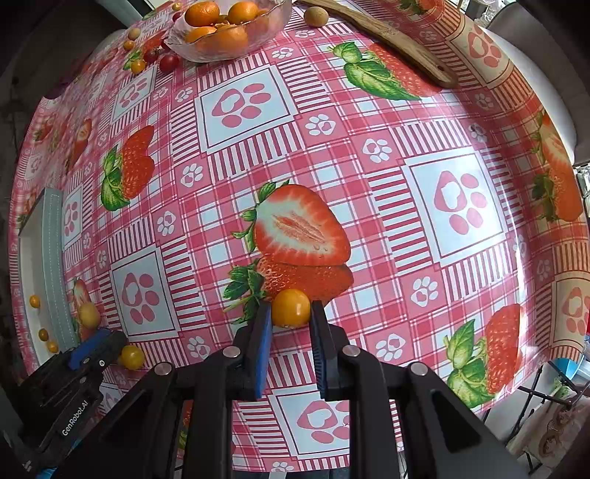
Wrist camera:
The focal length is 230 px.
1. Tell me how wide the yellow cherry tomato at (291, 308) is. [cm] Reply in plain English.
Best guess: 1.9cm.
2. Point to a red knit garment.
I can't tell, because I don't see any red knit garment.
